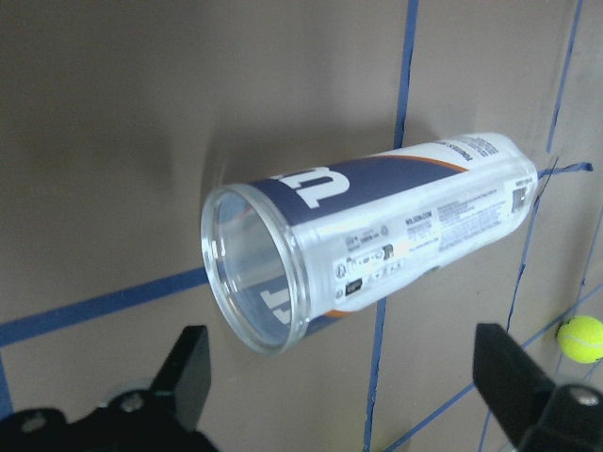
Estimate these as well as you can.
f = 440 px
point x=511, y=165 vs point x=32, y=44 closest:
Point x=32, y=44.
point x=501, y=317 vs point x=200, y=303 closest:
Point x=200, y=303.
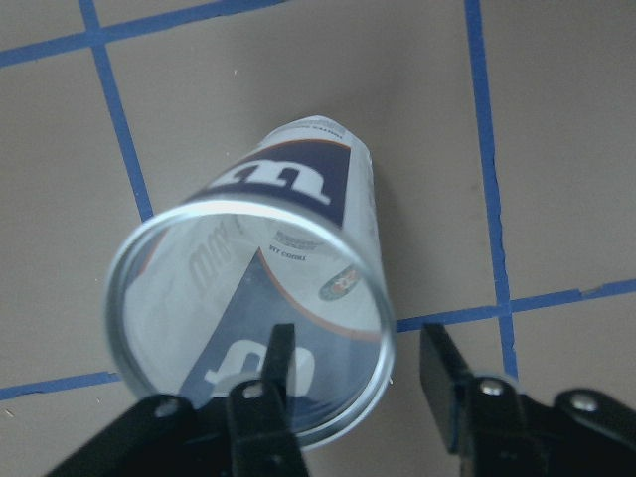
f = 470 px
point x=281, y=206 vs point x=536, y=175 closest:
Point x=281, y=206.
